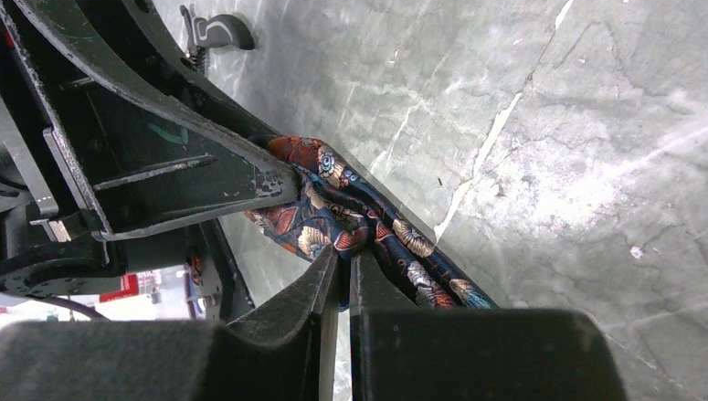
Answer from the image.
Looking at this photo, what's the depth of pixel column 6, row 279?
Approximately 277 millimeters.
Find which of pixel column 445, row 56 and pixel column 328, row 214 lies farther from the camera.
Pixel column 328, row 214.
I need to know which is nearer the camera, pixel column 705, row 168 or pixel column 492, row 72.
Pixel column 705, row 168.
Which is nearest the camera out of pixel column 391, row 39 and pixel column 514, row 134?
Pixel column 514, row 134.
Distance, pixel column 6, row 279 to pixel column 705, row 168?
Approximately 373 millimeters.
